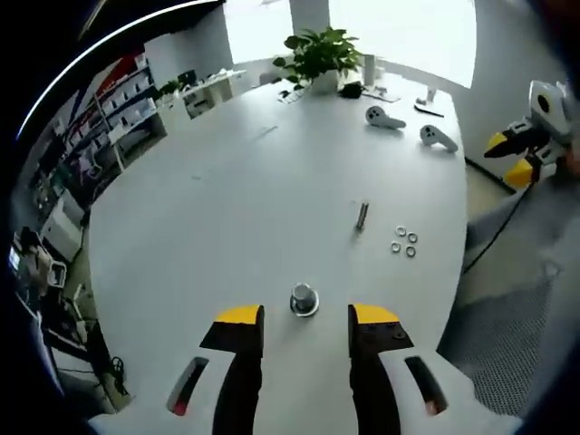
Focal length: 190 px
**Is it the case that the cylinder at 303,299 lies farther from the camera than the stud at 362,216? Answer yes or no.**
no

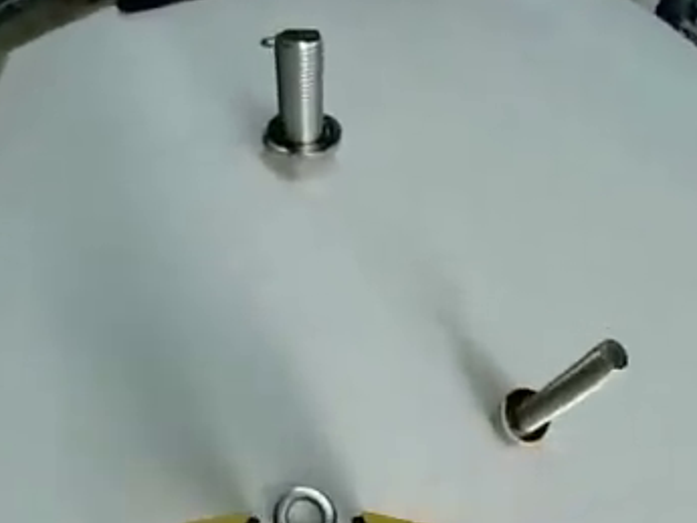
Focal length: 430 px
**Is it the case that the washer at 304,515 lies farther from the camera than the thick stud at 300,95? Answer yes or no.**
no

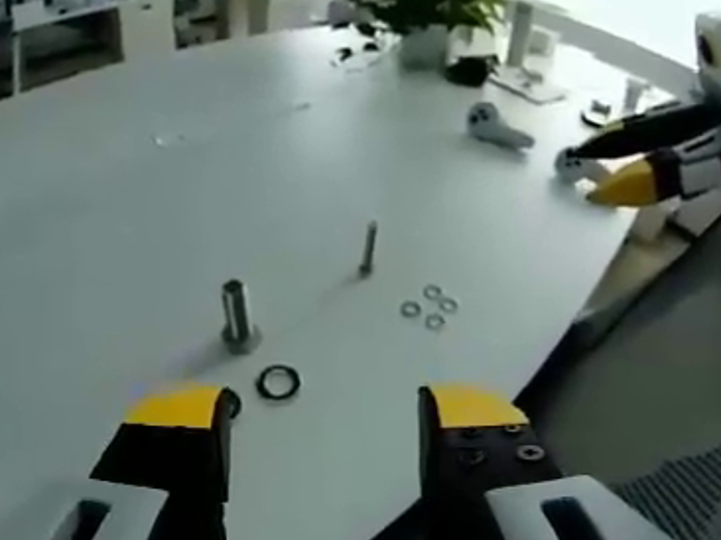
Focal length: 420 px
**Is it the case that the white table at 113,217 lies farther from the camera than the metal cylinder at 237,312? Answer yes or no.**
yes

